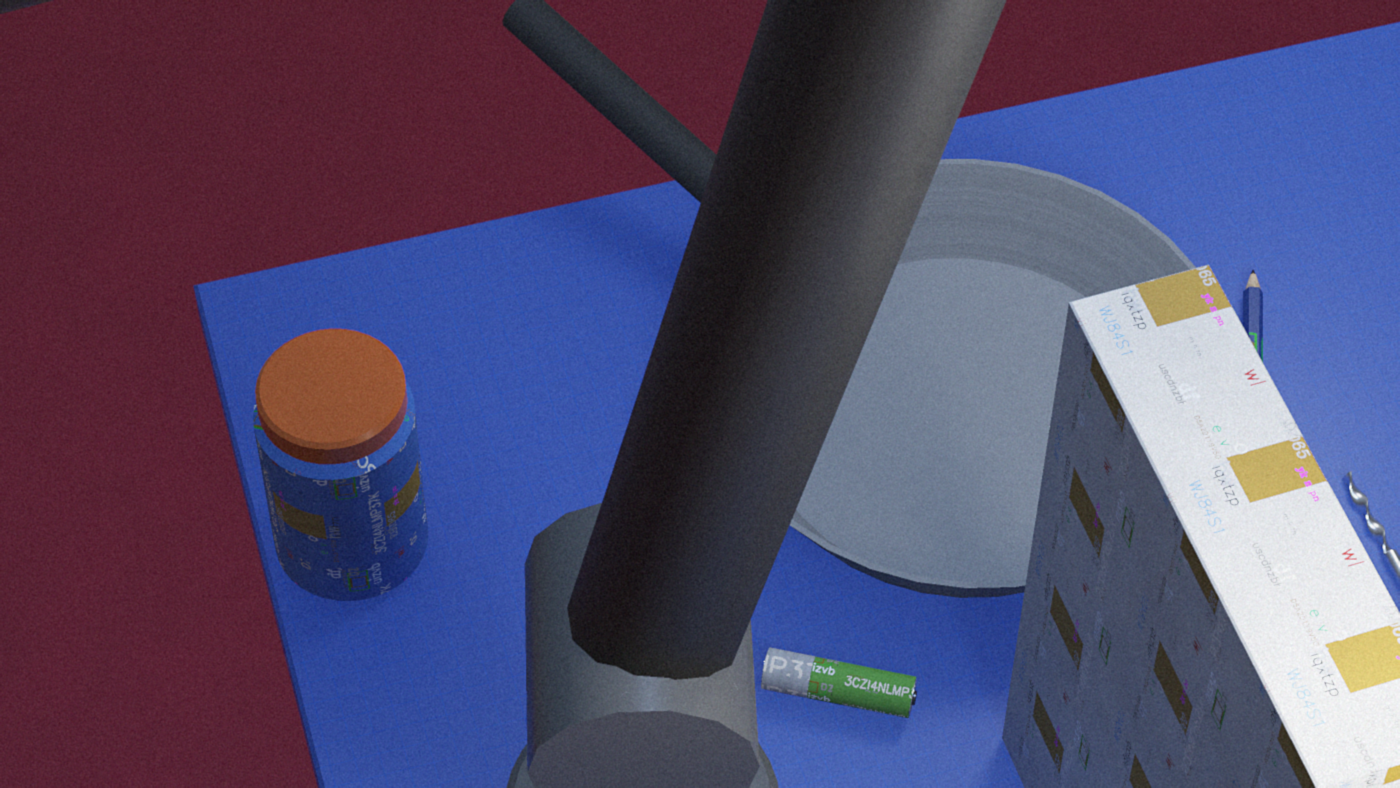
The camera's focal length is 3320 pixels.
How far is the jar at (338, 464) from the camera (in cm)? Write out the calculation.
Physical size ≈ 6.6 cm
Edges: (262, 473), (419, 456)
Size in pixels = √((419 − 262)² + (473 − 456)²) = 158 px
Distance = focal length × physical size ÷ size in pixels = 3320 × 6.6 ÷ 158 = 138.7 cm
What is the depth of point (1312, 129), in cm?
162.8
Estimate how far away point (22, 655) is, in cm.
228.9
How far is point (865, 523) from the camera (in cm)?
148.4
